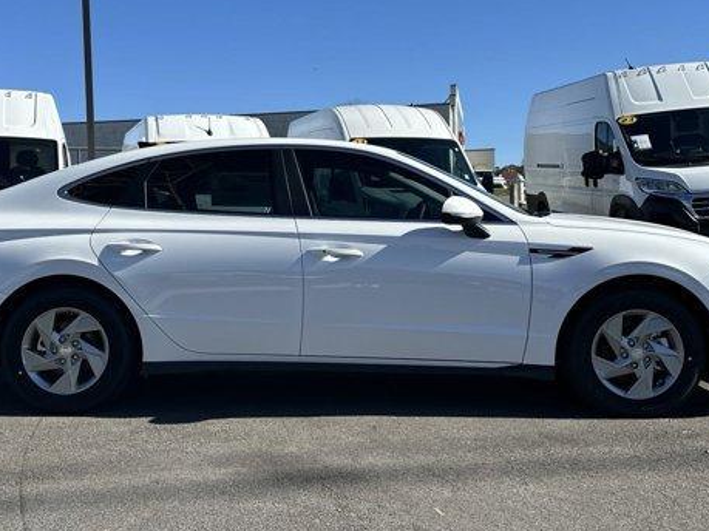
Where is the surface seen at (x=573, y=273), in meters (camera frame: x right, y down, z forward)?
(1.22, 0.05, 4.99)

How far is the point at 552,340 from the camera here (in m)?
5.03

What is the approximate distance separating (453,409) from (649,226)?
1.63m

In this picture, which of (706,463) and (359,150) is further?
(359,150)

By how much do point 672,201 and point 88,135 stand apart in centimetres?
810

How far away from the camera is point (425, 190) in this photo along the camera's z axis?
16.9ft

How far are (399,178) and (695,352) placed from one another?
194 cm

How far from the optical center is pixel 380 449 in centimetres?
457

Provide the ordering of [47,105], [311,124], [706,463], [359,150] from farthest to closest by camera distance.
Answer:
[311,124], [47,105], [359,150], [706,463]

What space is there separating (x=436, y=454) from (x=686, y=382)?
63.2 inches

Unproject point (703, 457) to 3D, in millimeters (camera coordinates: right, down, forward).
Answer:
(1738, 957, 4514)

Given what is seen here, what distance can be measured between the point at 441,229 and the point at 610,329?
3.66 ft

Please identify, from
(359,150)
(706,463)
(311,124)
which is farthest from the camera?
(311,124)

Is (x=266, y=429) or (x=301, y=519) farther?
(x=266, y=429)

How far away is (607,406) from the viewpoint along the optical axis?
5.08 metres

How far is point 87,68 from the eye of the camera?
1230 centimetres

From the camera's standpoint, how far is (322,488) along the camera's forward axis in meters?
4.05

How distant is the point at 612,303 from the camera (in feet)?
16.5

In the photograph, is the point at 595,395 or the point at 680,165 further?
the point at 680,165

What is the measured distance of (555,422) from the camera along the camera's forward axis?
5060 mm

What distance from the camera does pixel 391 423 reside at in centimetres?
500

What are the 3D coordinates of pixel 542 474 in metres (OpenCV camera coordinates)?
(0.89, 0.99, 4.24)

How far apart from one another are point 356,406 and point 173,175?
178 cm
